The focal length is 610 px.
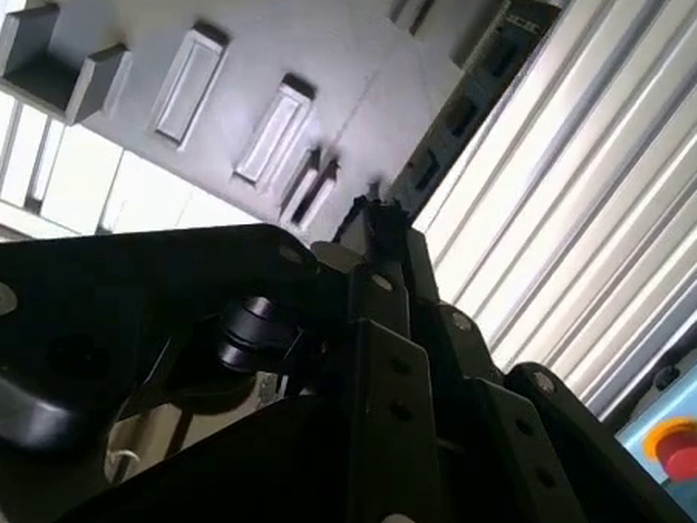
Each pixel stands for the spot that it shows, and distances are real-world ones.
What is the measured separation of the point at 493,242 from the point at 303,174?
11.5 centimetres

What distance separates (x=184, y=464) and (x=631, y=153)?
31.4 cm

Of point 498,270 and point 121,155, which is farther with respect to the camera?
point 498,270

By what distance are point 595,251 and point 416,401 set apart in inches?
11.66

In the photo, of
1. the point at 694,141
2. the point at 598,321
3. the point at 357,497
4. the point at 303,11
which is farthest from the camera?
the point at 598,321

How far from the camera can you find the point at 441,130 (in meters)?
0.16

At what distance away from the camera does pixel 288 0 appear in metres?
0.28

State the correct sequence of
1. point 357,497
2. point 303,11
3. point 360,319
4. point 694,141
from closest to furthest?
point 357,497 < point 360,319 < point 303,11 < point 694,141

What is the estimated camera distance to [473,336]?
0.12 metres

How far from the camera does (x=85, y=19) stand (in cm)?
28.8

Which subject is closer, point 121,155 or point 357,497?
point 357,497

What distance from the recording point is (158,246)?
0.10 metres

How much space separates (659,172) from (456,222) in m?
0.11

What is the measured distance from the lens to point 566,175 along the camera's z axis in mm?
327

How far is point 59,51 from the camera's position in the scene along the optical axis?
294mm

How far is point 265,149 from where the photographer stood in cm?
31.0

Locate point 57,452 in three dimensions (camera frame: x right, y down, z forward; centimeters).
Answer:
(-3.2, 2.1, 6.7)

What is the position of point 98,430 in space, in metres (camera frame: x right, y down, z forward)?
(-0.028, 0.019, 0.068)

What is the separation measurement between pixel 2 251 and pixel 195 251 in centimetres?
2.8

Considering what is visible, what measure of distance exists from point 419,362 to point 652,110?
0.28 meters

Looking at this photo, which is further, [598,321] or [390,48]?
[598,321]

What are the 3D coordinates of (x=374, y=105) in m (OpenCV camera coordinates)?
(0.013, -0.077, 0.304)

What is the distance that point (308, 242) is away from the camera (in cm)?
33.6
